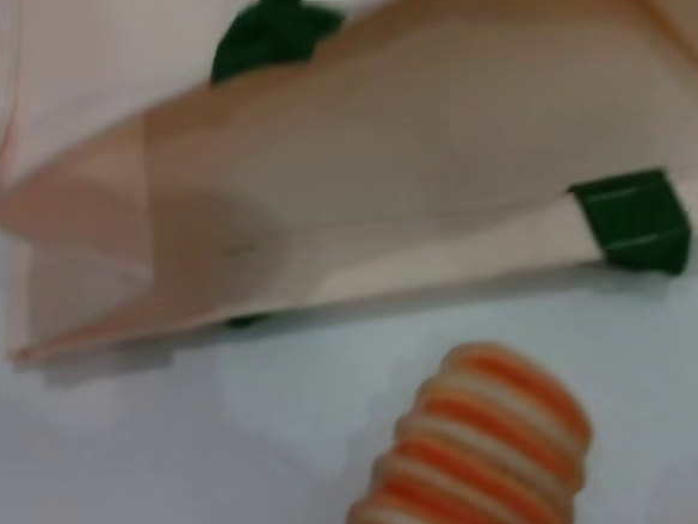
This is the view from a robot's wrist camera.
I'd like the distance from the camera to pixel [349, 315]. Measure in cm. 26.5 cm.
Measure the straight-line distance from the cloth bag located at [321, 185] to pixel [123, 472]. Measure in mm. 124 mm.
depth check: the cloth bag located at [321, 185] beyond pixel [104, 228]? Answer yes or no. Yes.
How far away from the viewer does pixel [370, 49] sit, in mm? 318 mm.
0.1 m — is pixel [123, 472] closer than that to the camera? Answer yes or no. No.
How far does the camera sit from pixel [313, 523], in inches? 9.0 in.
